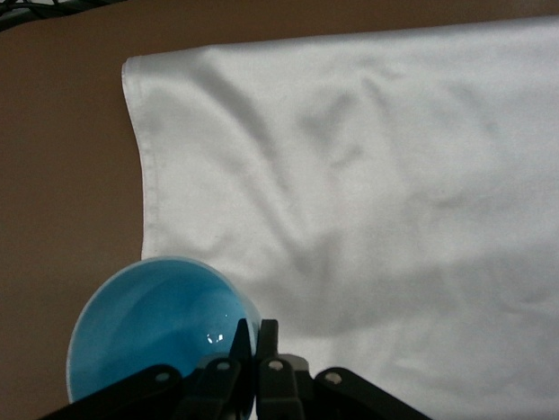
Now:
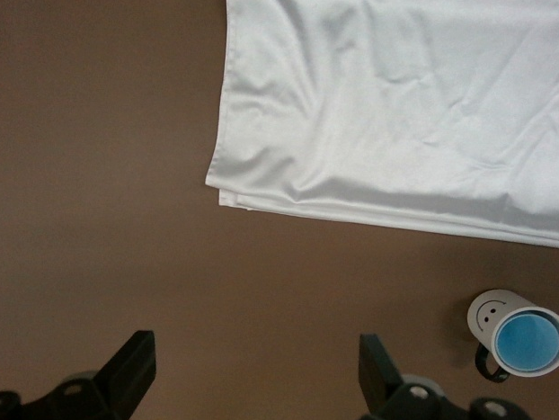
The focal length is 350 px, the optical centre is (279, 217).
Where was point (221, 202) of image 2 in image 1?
out of view
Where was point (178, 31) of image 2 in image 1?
[60, 169]
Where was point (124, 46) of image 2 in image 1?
out of view
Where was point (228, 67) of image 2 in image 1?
[149, 218]
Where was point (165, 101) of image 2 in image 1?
[49, 288]
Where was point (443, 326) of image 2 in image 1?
out of view
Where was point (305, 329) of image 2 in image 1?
out of view
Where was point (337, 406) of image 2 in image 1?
out of view
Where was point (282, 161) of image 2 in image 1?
hidden
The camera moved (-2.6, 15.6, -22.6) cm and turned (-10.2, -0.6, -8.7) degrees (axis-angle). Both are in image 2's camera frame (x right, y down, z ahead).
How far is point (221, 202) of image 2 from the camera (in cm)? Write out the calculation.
Match in image 1: out of view, so can't triangulate
Depth: about 54.3 cm
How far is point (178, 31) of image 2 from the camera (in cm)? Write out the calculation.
Match in image 1: (60, 169)
Lens distortion: small
Without the rotation = (60, 169) rotated by (10.2, 0.6, 8.7) degrees = (69, 69)
Parallax in x = 69 - 178 = -109 px
Pixels from centre = 69 - 279 = -210 px
Depth = (focal length * move right - pixels from centre * move ahead) / parallax = (350 * (-2.6) - (-210) * (-22.6)) / (-109) = (-910 - 4746) / (-109) = -5656 / (-109) = 51.9 cm
